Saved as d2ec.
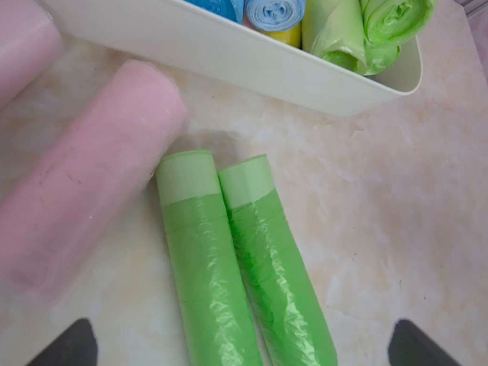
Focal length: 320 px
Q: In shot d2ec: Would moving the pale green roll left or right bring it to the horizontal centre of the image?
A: Left
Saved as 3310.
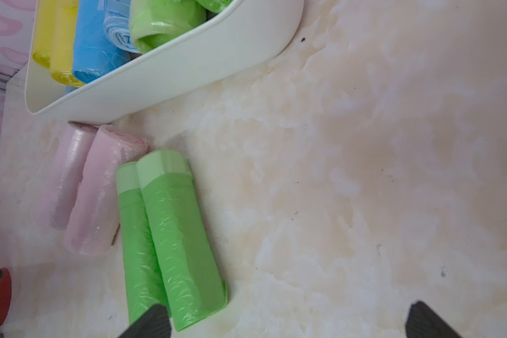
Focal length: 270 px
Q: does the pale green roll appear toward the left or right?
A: Left
